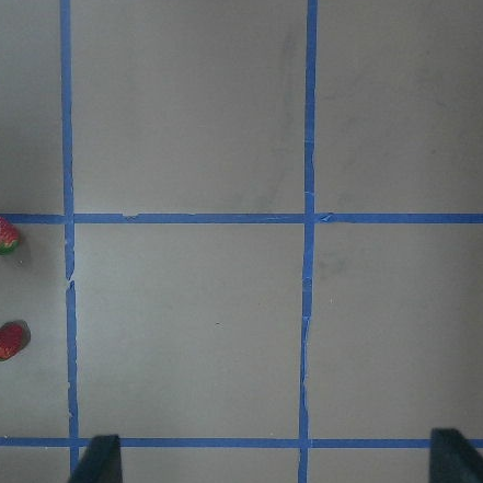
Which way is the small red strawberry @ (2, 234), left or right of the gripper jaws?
left

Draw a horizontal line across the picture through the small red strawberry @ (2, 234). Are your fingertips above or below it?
below

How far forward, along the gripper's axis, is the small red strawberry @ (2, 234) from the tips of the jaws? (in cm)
33.9

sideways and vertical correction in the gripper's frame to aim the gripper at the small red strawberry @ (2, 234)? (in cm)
24.1 left / 4.8 up

